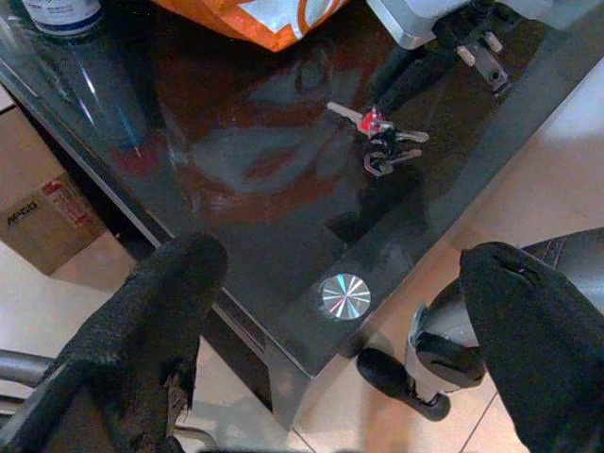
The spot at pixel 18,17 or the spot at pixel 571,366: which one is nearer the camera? the spot at pixel 571,366
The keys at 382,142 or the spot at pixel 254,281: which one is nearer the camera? the spot at pixel 254,281
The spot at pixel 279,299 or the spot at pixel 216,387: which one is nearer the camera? the spot at pixel 279,299
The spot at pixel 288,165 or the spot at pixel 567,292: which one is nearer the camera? the spot at pixel 567,292
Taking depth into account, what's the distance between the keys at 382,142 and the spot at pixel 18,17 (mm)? 375 mm
